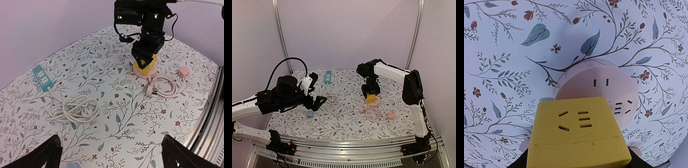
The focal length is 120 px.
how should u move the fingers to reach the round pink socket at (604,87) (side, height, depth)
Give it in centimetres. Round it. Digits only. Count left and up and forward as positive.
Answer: [-3, 4, 4]
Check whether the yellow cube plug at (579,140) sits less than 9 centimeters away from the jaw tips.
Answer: yes
